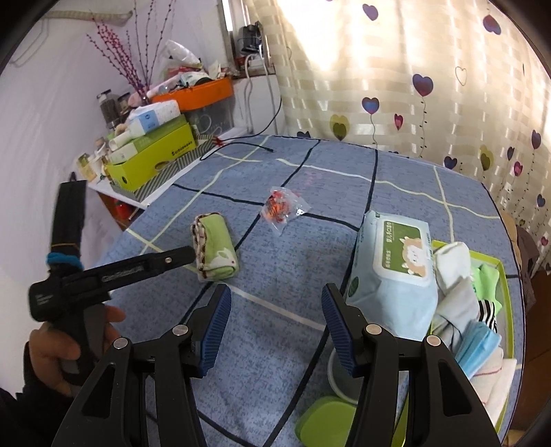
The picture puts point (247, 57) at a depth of 0.538 m.
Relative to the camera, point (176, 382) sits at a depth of 0.048 m.
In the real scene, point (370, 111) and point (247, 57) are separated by 0.463 m, point to point.
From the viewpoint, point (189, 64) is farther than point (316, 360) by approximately 0.323 m.
